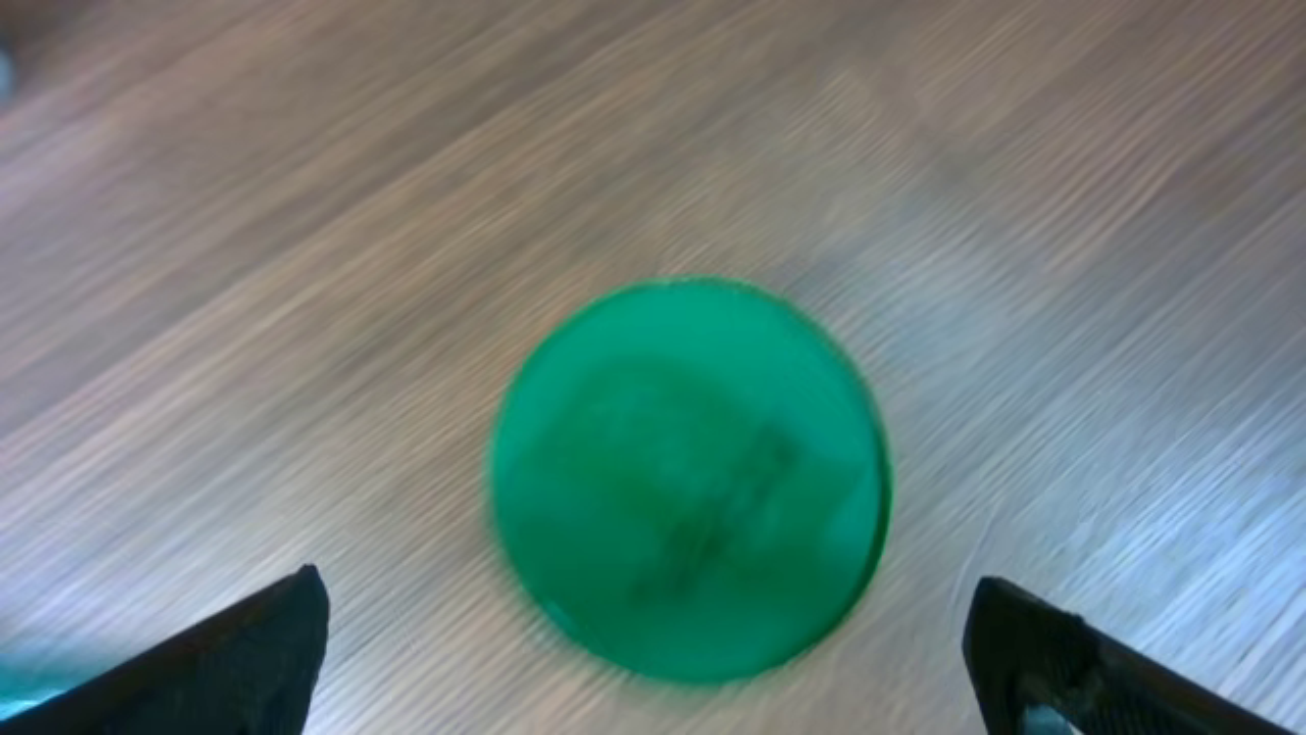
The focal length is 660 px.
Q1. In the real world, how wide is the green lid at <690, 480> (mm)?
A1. approx. 115 mm

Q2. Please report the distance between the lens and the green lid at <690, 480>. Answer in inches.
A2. approx. 7.4 in

